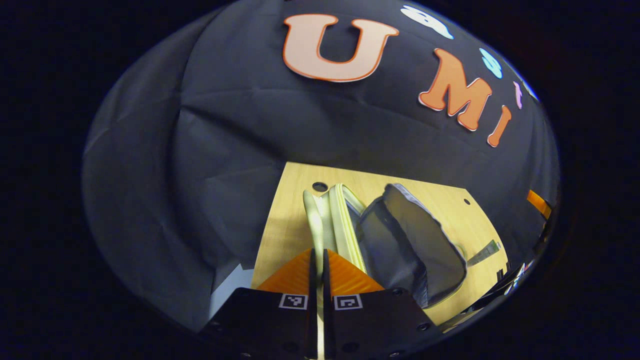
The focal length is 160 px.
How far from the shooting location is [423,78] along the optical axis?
1.118 ft

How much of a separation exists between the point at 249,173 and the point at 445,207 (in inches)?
34.05

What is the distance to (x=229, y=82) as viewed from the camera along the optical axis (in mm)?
355

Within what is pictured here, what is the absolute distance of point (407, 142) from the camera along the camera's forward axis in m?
0.551

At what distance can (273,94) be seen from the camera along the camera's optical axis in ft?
1.361

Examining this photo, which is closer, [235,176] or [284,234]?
[284,234]

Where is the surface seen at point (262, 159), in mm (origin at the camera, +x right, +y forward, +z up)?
(-214, 577, 101)

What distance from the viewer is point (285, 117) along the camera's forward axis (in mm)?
480

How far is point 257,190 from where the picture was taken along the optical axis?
615mm

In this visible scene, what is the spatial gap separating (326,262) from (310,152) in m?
0.521

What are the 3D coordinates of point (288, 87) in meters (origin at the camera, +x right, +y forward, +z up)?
(-0.093, 0.404, 0.334)

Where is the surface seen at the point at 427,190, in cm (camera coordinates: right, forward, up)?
(52.1, 64.4, -4.1)

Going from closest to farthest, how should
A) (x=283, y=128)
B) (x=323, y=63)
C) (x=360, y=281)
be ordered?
(x=360, y=281) → (x=323, y=63) → (x=283, y=128)

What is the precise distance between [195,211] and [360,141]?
0.705 m

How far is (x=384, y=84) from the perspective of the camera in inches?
15.29

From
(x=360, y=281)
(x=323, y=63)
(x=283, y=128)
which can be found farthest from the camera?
(x=283, y=128)

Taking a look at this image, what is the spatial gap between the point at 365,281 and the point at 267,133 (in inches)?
21.71

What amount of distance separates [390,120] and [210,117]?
0.628 m

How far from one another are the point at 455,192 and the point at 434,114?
0.558m

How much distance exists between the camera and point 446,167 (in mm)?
620

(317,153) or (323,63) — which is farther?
(317,153)

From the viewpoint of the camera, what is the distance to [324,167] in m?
0.651

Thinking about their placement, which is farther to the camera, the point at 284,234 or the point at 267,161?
the point at 267,161
